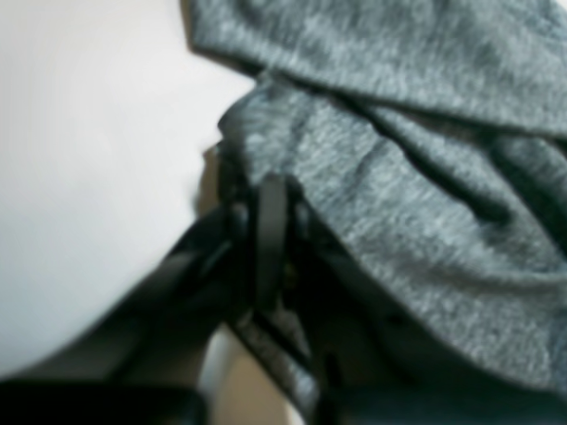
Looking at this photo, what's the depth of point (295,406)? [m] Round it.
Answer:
0.10m.
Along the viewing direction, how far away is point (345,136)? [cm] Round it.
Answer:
13cm.
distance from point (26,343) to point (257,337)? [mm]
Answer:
69mm.
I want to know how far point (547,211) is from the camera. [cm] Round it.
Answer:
14cm.
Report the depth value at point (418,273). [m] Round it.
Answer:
0.12m.
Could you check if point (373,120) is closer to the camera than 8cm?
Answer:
No.
